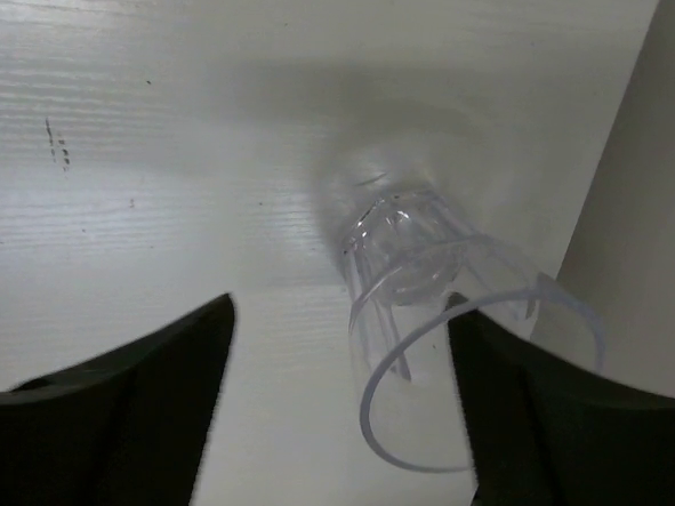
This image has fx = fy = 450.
Which is the more faraway one, the spot at (374, 111) or the spot at (267, 386)?
A. the spot at (374, 111)
B. the spot at (267, 386)
B

which one is more distant the spot at (211, 327) or the spot at (585, 110)
A. the spot at (585, 110)
B. the spot at (211, 327)
A

Based on this photo, what's the distance between the spot at (267, 386) and the spot at (98, 318)?
A. 4.4 cm
B. 20.3 cm
C. 9.4 cm
C

Depth reading at the spot at (314, 490)?
A. 99.1 cm
B. 175.4 cm
C. 56.0 cm
D. 31.7 cm
D

camera to the spot at (353, 118) longer than camera to the spot at (98, 318)?
A. Yes
B. No
B

